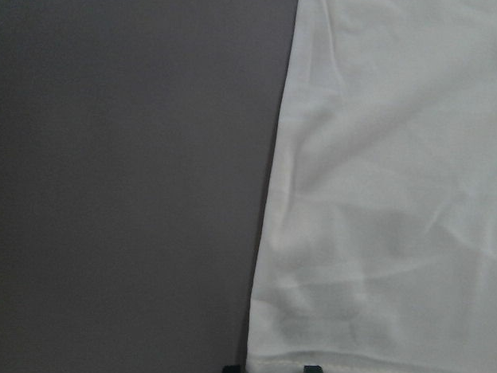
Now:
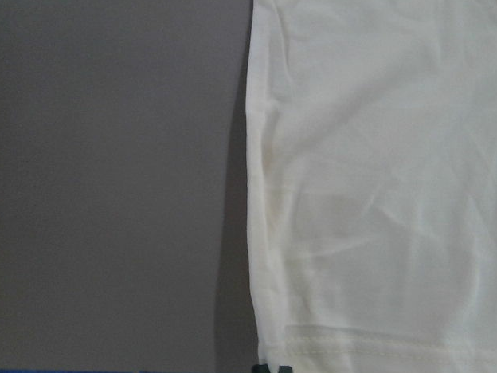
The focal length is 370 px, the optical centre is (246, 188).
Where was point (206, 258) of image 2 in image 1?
[244, 280]
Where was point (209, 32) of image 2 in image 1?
[248, 26]
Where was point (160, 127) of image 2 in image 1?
[193, 133]
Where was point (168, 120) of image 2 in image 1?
[202, 126]
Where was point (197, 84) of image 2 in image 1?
[235, 86]
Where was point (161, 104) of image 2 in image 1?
[194, 108]
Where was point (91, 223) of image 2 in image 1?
[118, 240]
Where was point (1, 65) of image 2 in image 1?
[22, 67]
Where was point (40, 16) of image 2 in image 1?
[64, 12]
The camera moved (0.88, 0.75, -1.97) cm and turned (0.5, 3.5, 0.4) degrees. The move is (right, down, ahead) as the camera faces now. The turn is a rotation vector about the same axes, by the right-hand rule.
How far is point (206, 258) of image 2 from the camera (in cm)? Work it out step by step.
Same point in image 1: (244, 280)
Lens distortion: small
Without the rotation = (244, 280) rotated by (-0.5, -3.5, -0.4) degrees = (222, 284)
Disparity in y = 284 − 258 = 26 px
Pixels from centre = 284 − 188 = 96 px
Depth = (focal length × move down − pixels from centre × move ahead) / disparity = (370 × 0.75 − 96 × (-1.97)) / 26 = (277.5 − (-189.12)) / 26 = 466.62 / 26 = 17.9 cm
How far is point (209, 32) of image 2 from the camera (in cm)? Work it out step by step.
Same point in image 1: (248, 26)
Lens distortion: small
Without the rotation = (248, 26) rotated by (-0.5, -3.5, -0.4) degrees = (224, 30)
Disparity in x = 224 − 209 = 15 px
Pixels from centre = 224 − 246 = -22 px
Depth = (focal length × move right − pixels from centre × move ahead) / disparity = (370 × 0.88 − (-22) × (-1.97)) / 15 = (325.6 − 43.34) / 15 = 282.26 / 15 = 18.8 cm
